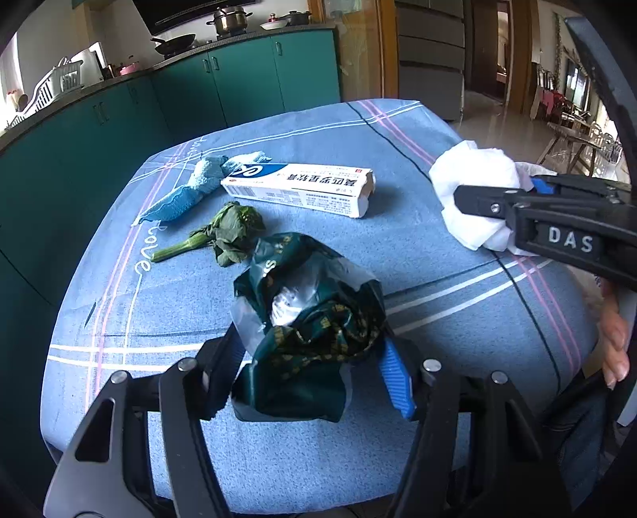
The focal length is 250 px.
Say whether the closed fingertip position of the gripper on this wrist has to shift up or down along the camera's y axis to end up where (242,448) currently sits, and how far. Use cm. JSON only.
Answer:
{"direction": "down", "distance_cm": 6.2}

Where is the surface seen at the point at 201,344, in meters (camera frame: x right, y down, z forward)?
(-0.066, 0.054, 0.134)

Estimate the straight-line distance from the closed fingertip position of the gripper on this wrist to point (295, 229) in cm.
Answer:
8.2

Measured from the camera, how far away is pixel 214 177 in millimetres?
234

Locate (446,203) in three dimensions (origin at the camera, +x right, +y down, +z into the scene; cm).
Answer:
(9.3, -3.6, 14.5)

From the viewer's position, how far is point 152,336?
0.456 ft

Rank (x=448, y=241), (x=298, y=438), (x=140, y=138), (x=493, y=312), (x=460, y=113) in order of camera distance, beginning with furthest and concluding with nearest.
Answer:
(x=460, y=113)
(x=140, y=138)
(x=448, y=241)
(x=493, y=312)
(x=298, y=438)

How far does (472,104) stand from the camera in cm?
211.7

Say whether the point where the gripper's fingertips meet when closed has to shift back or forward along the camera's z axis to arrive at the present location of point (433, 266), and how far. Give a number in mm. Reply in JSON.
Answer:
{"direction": "forward", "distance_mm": 20}

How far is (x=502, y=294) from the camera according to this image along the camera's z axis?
0.13 m

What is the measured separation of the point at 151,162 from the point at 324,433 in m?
0.49

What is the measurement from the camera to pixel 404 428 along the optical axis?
0.299ft

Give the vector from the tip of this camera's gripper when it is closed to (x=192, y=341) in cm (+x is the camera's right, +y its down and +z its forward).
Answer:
(-7.3, 1.9, 0.5)

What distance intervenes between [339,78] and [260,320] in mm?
1861

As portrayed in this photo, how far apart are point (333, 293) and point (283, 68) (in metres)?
1.75

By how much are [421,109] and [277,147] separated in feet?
0.79

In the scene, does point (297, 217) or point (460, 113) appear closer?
point (297, 217)

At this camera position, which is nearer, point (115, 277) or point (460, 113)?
point (115, 277)

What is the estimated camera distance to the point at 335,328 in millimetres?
84

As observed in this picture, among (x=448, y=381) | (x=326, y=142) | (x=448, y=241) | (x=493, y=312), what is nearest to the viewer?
(x=448, y=381)

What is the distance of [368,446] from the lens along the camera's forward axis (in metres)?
0.09

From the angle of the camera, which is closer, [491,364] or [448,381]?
[448,381]

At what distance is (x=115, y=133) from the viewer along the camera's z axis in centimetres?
75.0

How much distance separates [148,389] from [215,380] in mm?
26

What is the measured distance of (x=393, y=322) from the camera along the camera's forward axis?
0.427 ft

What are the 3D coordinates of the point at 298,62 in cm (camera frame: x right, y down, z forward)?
(-6.7, -130.0, 126.9)

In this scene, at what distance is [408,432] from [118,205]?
41.9cm
